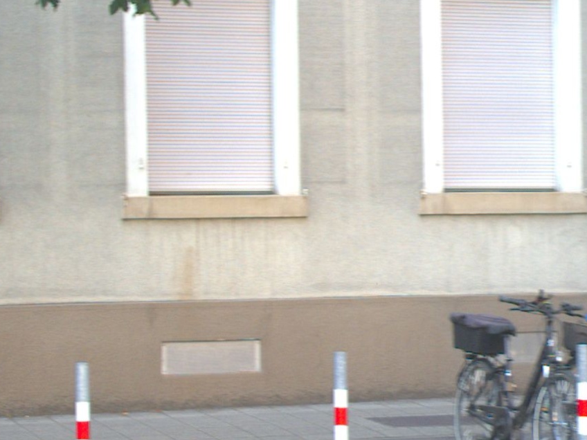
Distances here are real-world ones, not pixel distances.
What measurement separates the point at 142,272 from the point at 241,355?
1.06 m

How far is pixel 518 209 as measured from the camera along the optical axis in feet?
65.1

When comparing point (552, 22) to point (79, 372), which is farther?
point (552, 22)

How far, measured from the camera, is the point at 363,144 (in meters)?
19.5

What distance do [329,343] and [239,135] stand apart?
72.5 inches

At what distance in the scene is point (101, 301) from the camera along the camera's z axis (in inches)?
742

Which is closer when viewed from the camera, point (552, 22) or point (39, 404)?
point (39, 404)

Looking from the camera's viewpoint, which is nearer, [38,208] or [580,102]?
[38,208]

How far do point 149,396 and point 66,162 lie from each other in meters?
1.96

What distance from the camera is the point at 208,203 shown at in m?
19.1

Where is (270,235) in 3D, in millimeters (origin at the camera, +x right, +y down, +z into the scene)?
(-186, 124, 19254)

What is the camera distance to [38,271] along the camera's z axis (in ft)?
61.5

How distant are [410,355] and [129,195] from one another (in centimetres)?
269

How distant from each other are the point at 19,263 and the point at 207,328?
1580mm

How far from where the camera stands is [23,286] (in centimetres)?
1869

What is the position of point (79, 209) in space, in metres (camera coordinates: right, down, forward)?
(-1.69, -0.08, 18.83)

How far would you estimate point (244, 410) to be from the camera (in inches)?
739

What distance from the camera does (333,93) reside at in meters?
19.4

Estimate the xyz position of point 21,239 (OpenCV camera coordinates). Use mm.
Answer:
(-2125, 156, 18705)

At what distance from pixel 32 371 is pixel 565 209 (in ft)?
15.4

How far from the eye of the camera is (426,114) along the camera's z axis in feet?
64.5
